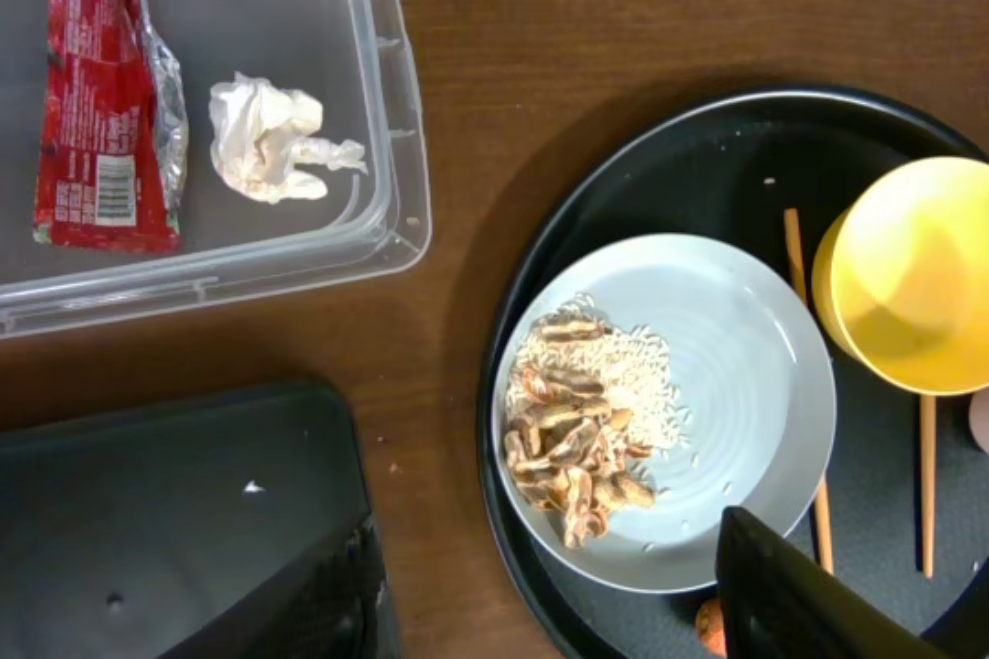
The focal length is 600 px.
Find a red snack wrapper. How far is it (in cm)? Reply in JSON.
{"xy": [94, 127], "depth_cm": 26.4}
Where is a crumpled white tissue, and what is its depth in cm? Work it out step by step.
Location: (281, 141)
Endpoints: (287, 90), (287, 198)
Size in pixels = 198 - 90 = 108 px
Real size ≈ 4.8 cm
Depth = focal length × real size / size in pixels = 600 × 4.8 / 108 = 26.7 cm
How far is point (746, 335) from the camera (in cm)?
33.0
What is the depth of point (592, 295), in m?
0.315
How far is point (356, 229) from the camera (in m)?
0.204
